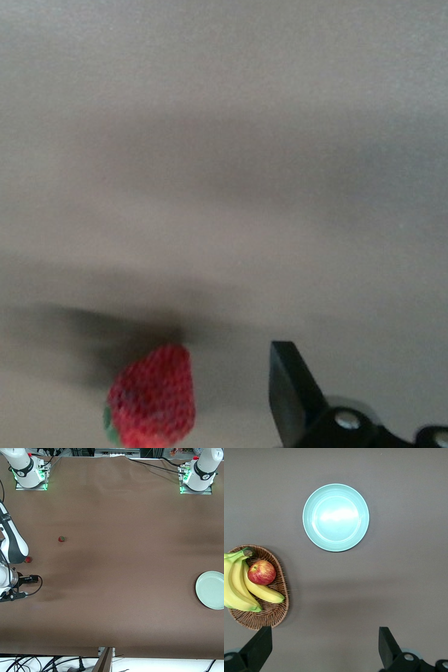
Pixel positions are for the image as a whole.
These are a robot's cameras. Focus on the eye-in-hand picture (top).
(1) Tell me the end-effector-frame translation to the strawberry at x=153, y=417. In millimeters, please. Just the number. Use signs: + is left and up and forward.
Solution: -6, -17, -13
